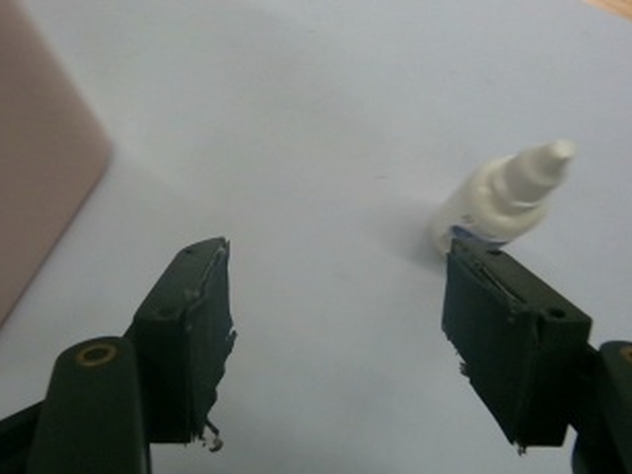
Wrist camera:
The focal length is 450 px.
the small white bottle broader than 1 centimeter
Return a boolean.
true

